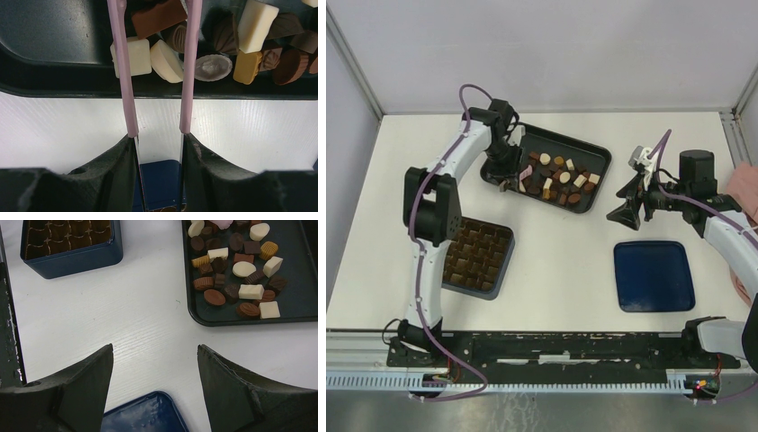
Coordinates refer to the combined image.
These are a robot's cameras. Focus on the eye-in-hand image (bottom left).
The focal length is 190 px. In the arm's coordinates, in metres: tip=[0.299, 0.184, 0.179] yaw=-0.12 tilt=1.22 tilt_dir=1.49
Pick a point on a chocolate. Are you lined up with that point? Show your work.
Chocolate: at (235, 268)
Spot straight below the gripper: (167, 370)
Gap right in the image ≈ 0.124 m
Gap up in the image ≈ 0.170 m
Image right, in the arm's axes = (cos(yaw), sin(yaw)) = (cos(-0.12), sin(-0.12)) = (0.993, -0.120)
Image up, in the arm's axes = (-sin(yaw), cos(yaw)) = (0.120, 0.993)
Move = gap right × image right + gap up × image up = 0.124 × (0.993, -0.120) + 0.170 × (0.120, 0.993) = (0.144, 0.154) m
Target = tip + move = (0.299, 0.184) + (0.144, 0.154) = (0.443, 0.338) m
Length of the move = √(0.144² + 0.154²) = 0.211 m
Lined up (within 0.02 m)? 0.211 ≥ 0.02, so no
